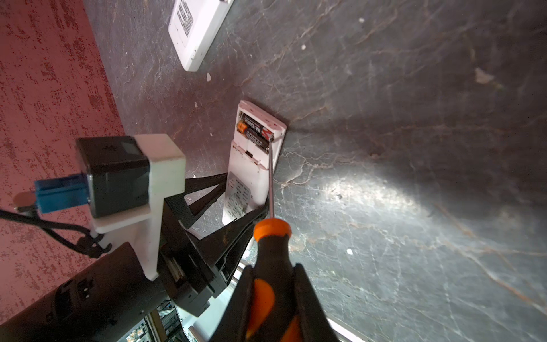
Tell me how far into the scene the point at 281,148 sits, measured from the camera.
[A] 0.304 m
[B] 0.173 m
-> B
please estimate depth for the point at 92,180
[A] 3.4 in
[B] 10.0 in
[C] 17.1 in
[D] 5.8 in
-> A
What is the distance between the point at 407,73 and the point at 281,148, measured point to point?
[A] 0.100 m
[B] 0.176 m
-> A
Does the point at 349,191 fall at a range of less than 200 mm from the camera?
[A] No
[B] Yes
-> B
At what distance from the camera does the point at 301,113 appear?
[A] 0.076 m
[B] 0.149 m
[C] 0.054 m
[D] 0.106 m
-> B
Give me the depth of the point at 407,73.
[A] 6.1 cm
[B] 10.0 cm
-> B
